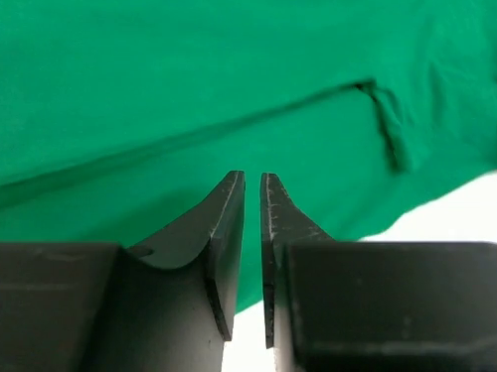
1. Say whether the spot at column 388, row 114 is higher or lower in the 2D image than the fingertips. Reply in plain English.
The spot at column 388, row 114 is higher in the 2D image.
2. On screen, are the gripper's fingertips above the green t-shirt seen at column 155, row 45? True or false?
False.
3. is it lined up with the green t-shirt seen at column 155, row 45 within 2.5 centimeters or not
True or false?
false
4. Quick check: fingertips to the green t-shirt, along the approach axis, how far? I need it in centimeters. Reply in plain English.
In the pointing direction, the distance still to close between the jaws and the green t-shirt is 6.2 centimeters.
